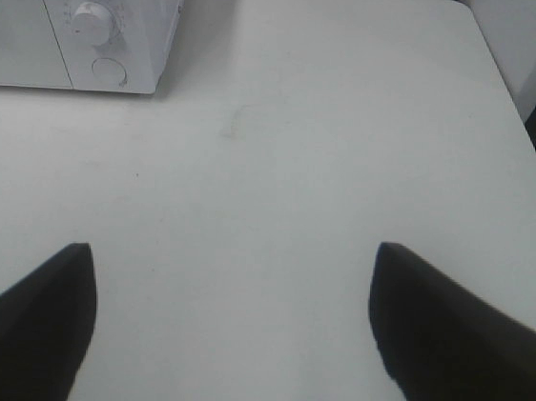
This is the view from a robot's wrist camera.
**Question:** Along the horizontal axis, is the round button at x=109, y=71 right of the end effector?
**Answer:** nope

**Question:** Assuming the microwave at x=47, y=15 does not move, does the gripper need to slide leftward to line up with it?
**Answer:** yep

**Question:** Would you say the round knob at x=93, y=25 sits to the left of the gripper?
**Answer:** yep

